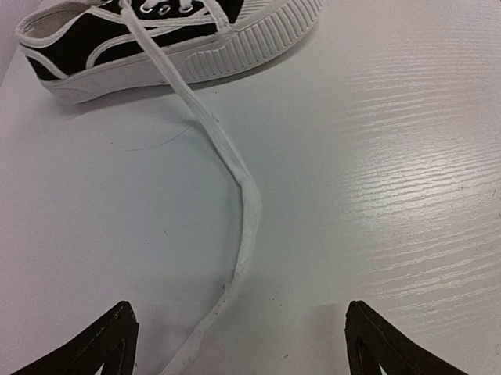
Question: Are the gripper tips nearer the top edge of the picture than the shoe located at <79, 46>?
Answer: no

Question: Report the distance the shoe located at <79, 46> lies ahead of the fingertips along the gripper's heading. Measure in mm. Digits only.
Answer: 110

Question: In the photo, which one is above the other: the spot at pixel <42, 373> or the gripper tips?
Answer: the gripper tips

